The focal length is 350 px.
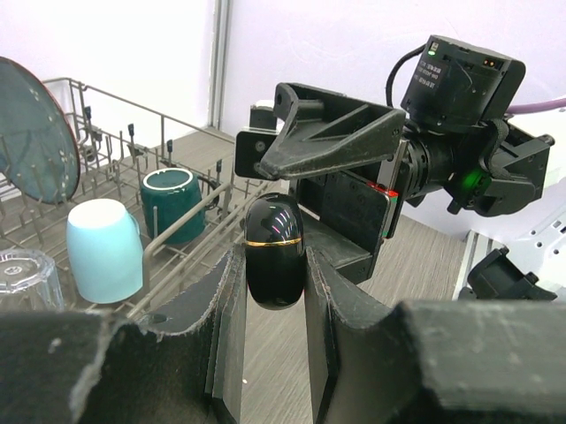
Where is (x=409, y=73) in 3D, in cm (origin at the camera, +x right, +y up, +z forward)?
(24.7, 27.7, 68.0)

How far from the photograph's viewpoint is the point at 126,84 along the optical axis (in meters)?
0.723

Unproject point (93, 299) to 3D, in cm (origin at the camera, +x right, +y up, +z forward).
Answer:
(-22.1, -10.0, 39.9)

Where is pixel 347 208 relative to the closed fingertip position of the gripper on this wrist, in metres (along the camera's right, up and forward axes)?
(0.043, 0.021, 0.068)

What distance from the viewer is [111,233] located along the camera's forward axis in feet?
1.213

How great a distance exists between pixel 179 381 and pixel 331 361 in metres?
0.031

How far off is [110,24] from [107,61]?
0.217 feet

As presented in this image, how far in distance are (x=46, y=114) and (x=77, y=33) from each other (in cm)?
25.4

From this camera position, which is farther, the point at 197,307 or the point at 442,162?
the point at 442,162

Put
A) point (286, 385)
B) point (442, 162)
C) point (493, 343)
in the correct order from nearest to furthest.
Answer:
1. point (493, 343)
2. point (442, 162)
3. point (286, 385)

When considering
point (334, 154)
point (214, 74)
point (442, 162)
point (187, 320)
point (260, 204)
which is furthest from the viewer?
point (214, 74)

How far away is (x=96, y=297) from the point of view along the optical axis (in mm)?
397

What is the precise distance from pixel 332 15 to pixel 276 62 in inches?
6.72

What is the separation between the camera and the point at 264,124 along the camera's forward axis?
0.942 feet

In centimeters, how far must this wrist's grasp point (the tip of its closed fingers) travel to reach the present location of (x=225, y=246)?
43.9

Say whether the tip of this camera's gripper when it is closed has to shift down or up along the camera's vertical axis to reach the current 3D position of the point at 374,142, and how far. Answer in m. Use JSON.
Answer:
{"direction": "up", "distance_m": 0.053}

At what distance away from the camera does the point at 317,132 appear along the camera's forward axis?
172mm

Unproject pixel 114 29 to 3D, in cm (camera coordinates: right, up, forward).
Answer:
(-32.3, 35.1, 65.4)

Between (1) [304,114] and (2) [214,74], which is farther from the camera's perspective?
(2) [214,74]

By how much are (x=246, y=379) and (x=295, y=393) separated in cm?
6.0

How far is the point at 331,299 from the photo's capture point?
8.8cm

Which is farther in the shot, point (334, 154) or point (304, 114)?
point (304, 114)

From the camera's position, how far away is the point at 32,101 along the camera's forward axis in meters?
0.440

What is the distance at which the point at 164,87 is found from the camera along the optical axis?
0.812 metres

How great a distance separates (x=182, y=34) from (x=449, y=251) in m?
0.750

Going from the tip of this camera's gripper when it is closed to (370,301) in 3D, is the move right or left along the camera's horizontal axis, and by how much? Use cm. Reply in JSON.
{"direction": "right", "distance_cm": 2.5}

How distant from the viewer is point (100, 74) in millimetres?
667
